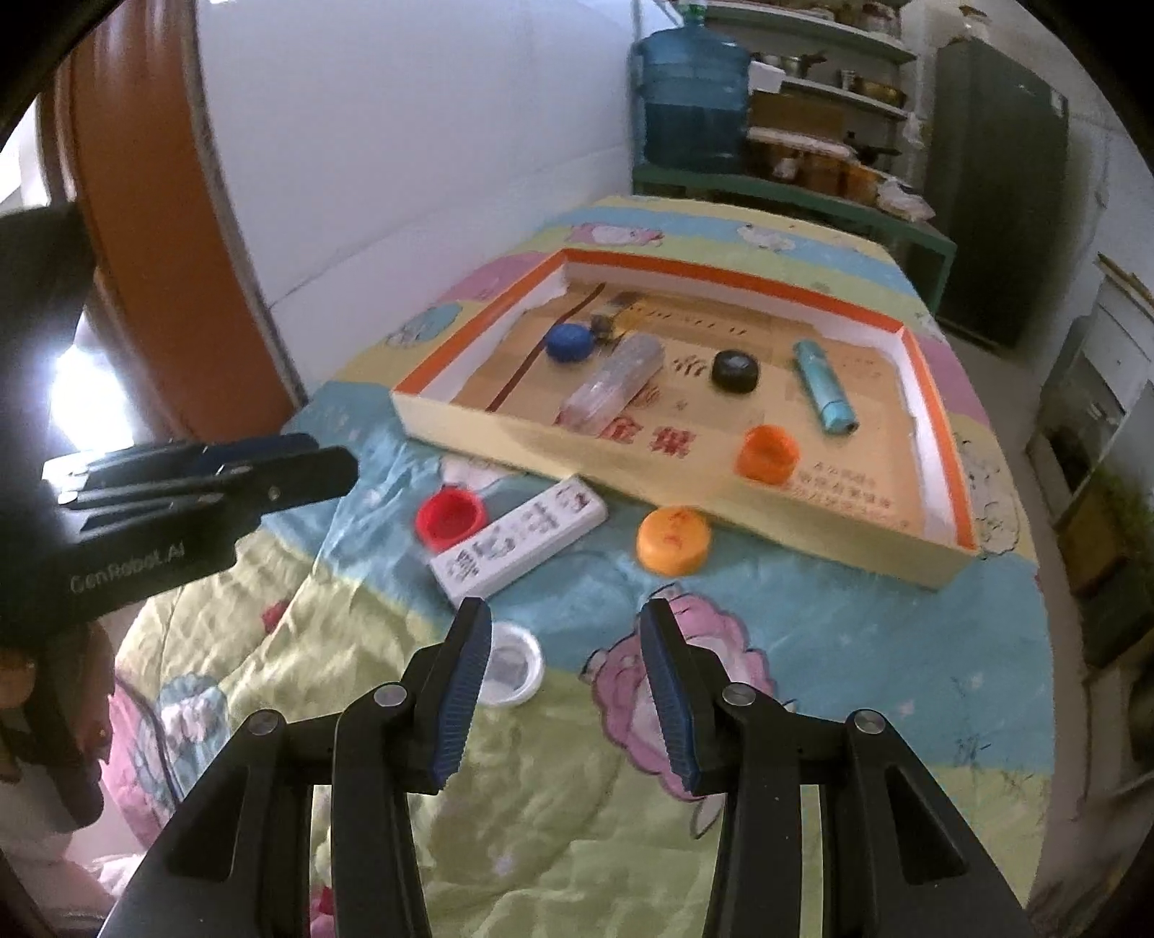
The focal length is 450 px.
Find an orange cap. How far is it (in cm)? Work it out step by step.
Location: (671, 535)
Edges: (637, 541), (710, 541)
Apparent span = 710 - 637 = 73 px
Physical span ≈ 3.0 cm
Depth = focal length · physical span / apparent span = 450 · 3.0 / 73 = 18.5 cm
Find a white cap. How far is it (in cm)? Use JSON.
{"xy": [514, 672], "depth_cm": 15.4}
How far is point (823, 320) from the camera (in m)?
0.293
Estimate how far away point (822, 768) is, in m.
0.061
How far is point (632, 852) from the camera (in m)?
0.110
